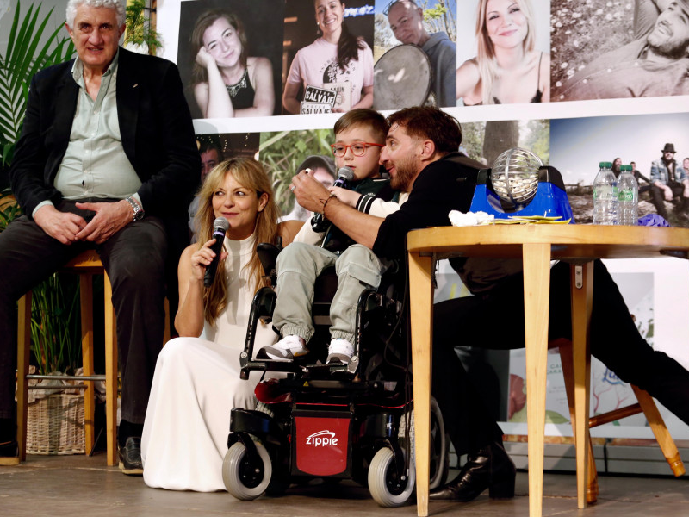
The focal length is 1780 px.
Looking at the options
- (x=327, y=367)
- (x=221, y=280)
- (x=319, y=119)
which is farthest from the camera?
(x=319, y=119)

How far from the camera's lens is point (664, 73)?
6797 millimetres

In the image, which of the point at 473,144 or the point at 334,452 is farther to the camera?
the point at 473,144

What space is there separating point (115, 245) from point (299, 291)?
1.56 m

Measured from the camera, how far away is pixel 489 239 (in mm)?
4133

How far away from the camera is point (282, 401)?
5516mm

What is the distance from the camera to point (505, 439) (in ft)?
23.3

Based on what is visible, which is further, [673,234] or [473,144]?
[473,144]

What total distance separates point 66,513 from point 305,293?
3.95ft

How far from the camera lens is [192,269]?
599cm

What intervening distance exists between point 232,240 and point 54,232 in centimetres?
72

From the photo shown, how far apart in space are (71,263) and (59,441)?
3.39 ft

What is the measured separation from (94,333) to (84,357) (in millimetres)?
854

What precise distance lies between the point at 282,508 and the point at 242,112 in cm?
338

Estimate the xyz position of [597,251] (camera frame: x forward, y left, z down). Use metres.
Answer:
(4.50, -0.64, -0.02)

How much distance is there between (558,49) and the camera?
7063mm

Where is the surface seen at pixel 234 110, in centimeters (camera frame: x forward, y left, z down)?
(795, 49, -66)

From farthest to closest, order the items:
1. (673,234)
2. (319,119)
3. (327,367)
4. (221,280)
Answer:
1. (319,119)
2. (221,280)
3. (327,367)
4. (673,234)

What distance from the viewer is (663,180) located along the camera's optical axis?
679cm

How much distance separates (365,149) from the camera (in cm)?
637

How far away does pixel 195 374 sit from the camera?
5781mm

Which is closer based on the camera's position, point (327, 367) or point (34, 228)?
point (327, 367)

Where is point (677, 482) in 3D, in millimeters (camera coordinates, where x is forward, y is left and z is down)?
(6419, -1198, 805)
